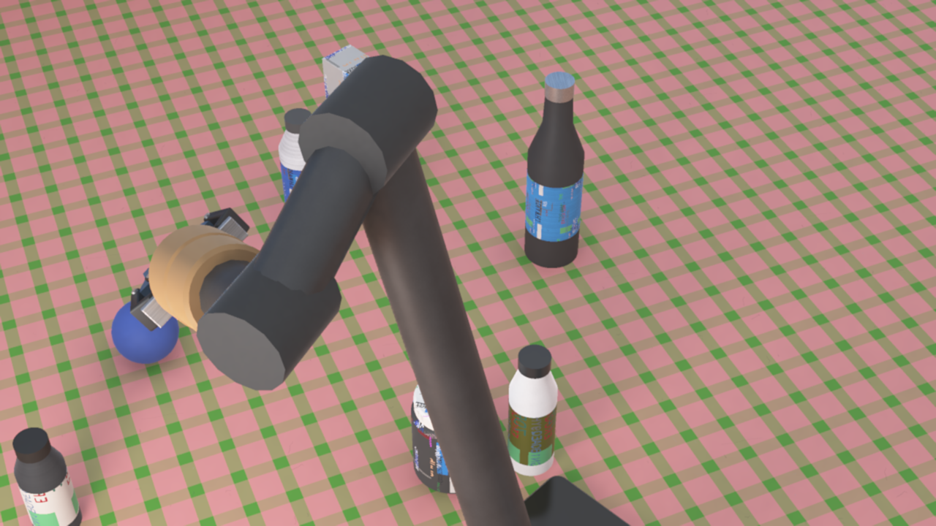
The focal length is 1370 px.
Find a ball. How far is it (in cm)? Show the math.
Location: (141, 339)
Endpoints: (112, 324), (174, 346)
Span in pixels = √((174 - 112)² + (346 - 324)²) = 66 px
Real span ≈ 6.5 cm
Depth = focal length × real span / span in pixels = 1370 × 6.5 / 66 = 134.9 cm
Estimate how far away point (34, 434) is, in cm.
118.8
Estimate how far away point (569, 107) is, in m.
1.383
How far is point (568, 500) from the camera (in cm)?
126.6
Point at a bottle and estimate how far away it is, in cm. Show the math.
Location: (532, 412)
Endpoints: (508, 409), (555, 411)
Span in pixels = √((555 - 508)² + (411 - 409)²) = 47 px
Real span ≈ 4.3 cm
Depth = focal length × real span / span in pixels = 1370 × 4.3 / 47 = 125.3 cm
